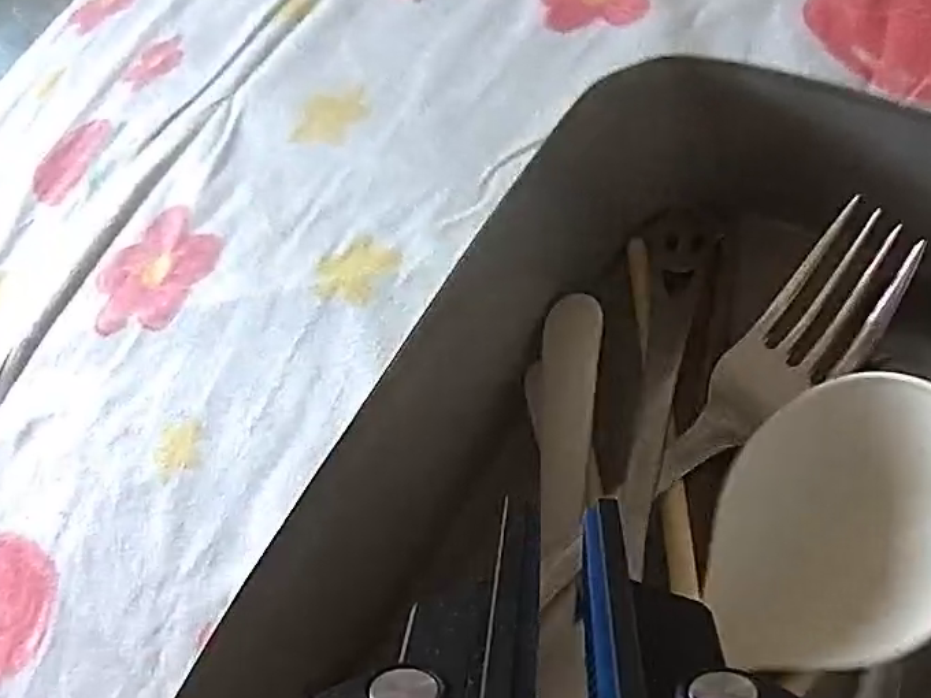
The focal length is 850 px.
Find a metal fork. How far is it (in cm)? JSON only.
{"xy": [764, 368], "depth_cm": 18.3}
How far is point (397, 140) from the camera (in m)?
0.275
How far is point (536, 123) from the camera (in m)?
0.263
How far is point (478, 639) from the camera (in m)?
0.093
